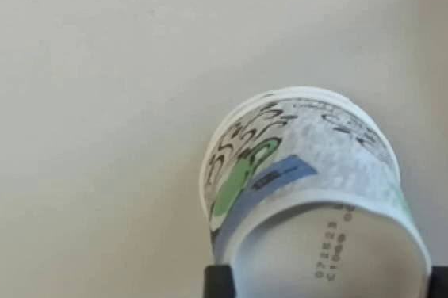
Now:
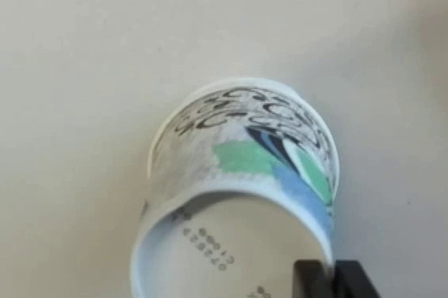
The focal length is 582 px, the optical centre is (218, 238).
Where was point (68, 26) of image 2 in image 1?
[82, 81]
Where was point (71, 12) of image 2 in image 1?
[85, 67]
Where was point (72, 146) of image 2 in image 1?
[91, 192]
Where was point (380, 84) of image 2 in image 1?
[385, 119]
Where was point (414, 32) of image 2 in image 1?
[415, 69]
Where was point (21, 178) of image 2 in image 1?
[44, 224]
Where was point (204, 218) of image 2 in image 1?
moved
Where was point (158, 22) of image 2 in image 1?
[169, 72]
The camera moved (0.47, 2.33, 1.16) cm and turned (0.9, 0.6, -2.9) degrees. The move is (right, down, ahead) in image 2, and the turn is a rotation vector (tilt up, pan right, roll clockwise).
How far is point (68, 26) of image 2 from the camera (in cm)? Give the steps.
Match in image 1: (82, 81)
Lens distortion: small
Corrected for the turn = (82, 81) rotated by (-0.9, -0.6, 2.9) degrees = (84, 84)
Parallax in y = 84 - 26 = 58 px
Pixels from centre = 84 - 238 = -154 px
Depth = (focal length * move down - pixels from centre * move ahead) / parallax = (582 * 2.33 - (-154) * 1.16) / 58 = (1356.06 - (-178.64)) / 58 = 1534.7 / 58 = 26.5 cm
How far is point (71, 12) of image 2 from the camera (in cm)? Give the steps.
Match in image 1: (85, 67)
Lens distortion: small
Corrected for the turn = (85, 67) rotated by (-0.9, -0.6, 2.9) degrees = (88, 70)
Parallax in y = 70 - 12 = 58 px
Pixels from centre = 70 - 238 = -168 px
Depth = (focal length * move down - pixels from centre * move ahead) / parallax = (582 * 2.33 - (-168) * 1.16) / 58 = (1356.06 - (-194.88)) / 58 = 1550.94 / 58 = 26.7 cm
